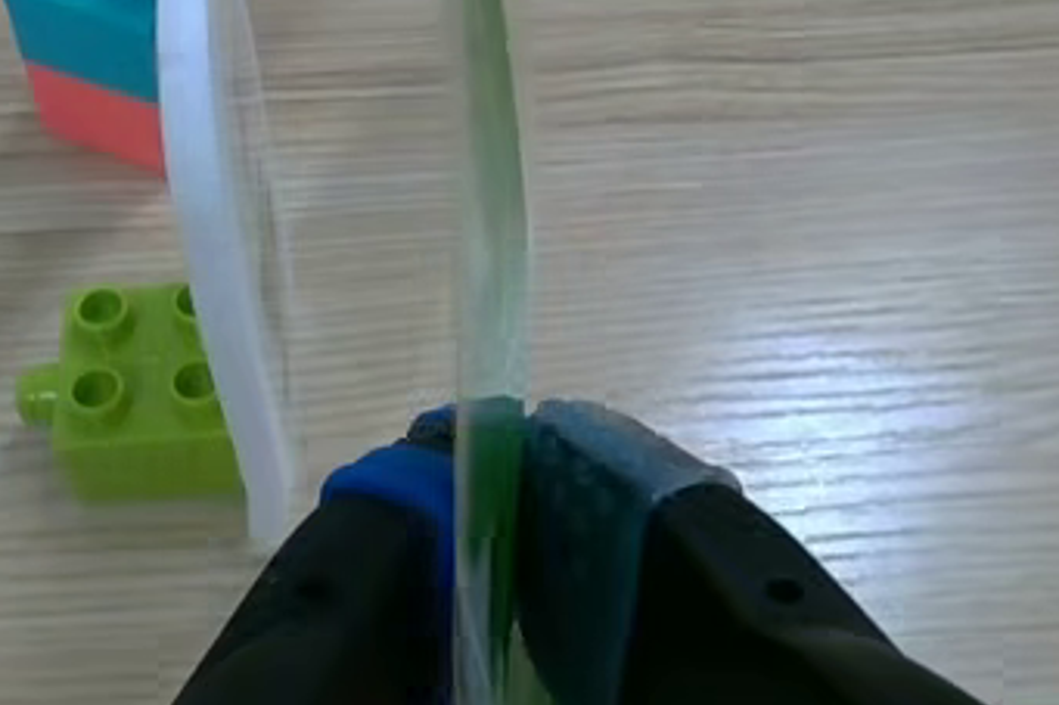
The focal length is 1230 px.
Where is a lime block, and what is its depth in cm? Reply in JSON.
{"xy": [135, 392], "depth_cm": 19.7}
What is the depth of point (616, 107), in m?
0.261
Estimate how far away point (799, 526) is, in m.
0.208
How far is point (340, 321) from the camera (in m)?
0.231
